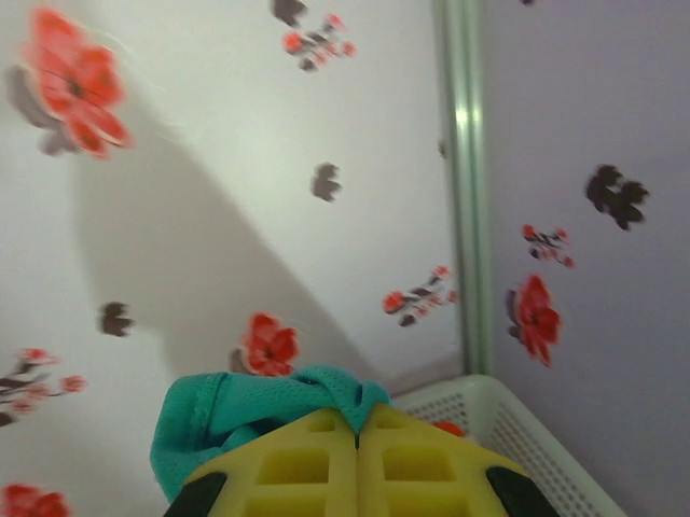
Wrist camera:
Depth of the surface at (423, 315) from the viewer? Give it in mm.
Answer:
It's roughly 579 mm from the lens.
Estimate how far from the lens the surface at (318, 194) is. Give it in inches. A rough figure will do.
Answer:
Somewhere near 18 in.
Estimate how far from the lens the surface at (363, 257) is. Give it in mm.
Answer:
Estimated at 515 mm.
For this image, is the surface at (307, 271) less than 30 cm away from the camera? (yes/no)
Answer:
No
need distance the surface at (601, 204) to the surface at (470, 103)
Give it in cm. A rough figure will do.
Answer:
My estimate is 18 cm.
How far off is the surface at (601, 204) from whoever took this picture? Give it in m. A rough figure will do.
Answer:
About 0.36 m from the camera.
